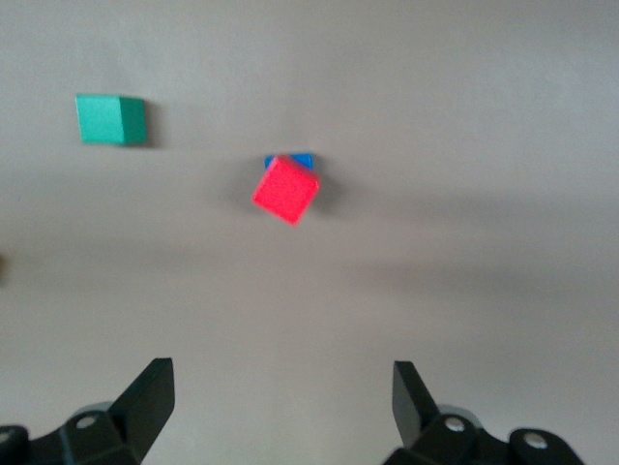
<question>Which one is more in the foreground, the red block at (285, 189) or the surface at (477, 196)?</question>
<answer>The red block at (285, 189)</answer>
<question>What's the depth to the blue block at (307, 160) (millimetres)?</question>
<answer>Approx. 395 mm</answer>
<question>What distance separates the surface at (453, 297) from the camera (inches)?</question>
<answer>Approx. 18.9 in</answer>
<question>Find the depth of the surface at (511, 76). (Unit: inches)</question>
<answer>Approx. 15.9 in</answer>
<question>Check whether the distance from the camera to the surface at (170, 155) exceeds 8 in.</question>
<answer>Yes</answer>
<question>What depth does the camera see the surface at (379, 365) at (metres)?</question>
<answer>Approx. 0.512 m</answer>
